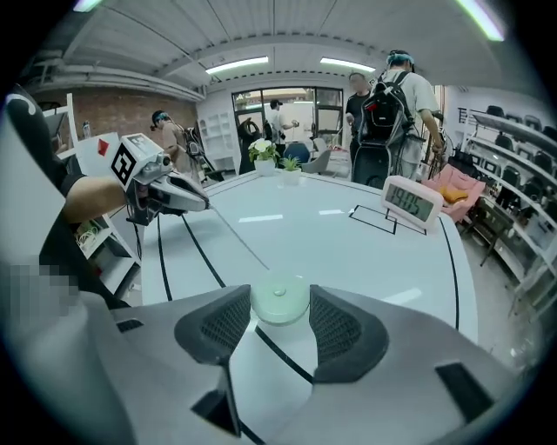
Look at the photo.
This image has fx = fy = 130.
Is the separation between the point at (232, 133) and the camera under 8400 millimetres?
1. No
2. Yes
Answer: 2.
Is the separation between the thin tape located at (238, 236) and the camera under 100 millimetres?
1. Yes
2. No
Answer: 2.
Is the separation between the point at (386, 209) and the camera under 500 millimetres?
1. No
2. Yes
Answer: 2.
